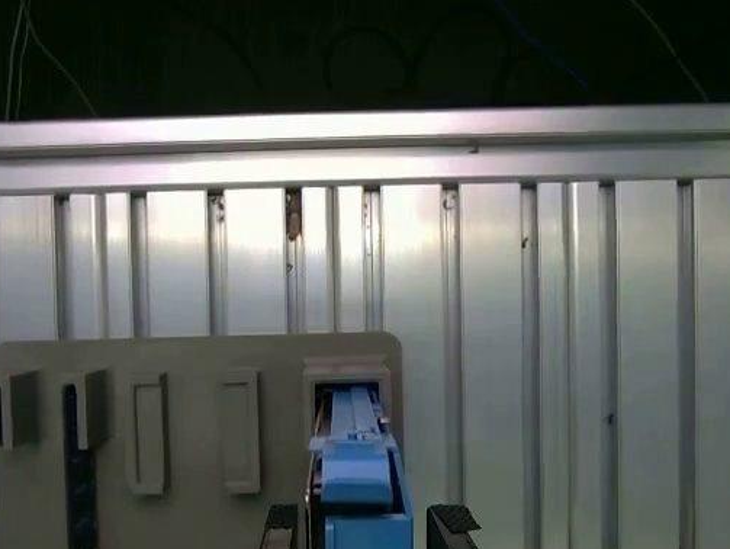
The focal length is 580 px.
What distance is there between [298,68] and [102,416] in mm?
964

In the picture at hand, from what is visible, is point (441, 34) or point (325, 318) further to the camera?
point (441, 34)

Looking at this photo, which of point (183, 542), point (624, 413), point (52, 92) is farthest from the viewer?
point (52, 92)

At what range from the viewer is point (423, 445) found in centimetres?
29.4

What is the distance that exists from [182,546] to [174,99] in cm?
98.8

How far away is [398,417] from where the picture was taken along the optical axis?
291 millimetres

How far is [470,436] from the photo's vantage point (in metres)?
0.296

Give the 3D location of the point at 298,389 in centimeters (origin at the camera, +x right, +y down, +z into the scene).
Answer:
(-3.3, 5.8, 28.3)

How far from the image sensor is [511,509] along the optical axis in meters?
0.296

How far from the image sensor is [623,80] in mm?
1151

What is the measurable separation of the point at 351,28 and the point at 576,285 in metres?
0.962

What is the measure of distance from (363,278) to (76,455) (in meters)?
0.164

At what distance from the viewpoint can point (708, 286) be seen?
30.5 centimetres

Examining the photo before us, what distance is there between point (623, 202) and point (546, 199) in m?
0.040

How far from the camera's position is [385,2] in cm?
113.3

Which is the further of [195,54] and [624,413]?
[195,54]

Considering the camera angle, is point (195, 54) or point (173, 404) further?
point (195, 54)

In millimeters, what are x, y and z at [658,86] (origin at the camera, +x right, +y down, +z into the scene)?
(562, -360, 1157)

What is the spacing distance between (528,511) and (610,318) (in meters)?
0.109

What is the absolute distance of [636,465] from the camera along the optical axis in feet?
0.984

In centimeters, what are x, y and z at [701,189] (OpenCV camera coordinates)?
(17.2, -4.3, 30.6)

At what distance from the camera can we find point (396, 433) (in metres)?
0.290

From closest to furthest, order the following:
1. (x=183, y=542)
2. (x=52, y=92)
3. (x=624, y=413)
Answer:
(x=183, y=542) → (x=624, y=413) → (x=52, y=92)
